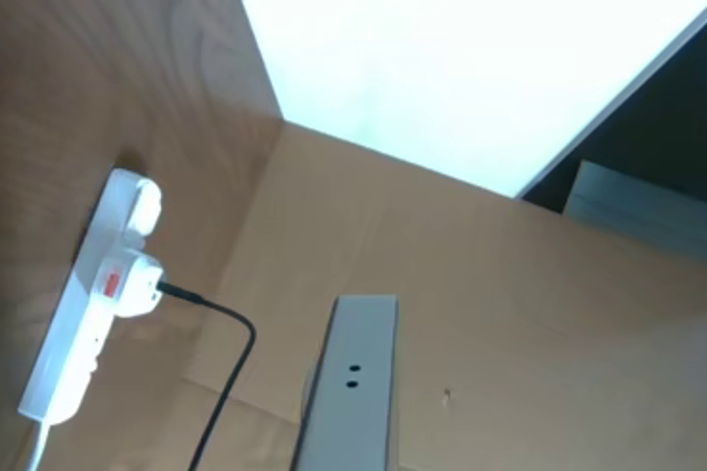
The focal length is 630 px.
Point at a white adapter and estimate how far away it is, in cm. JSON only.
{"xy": [114, 291], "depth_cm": 45.9}
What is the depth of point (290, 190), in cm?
92.0
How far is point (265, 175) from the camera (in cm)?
92.6
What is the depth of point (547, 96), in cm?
57.7
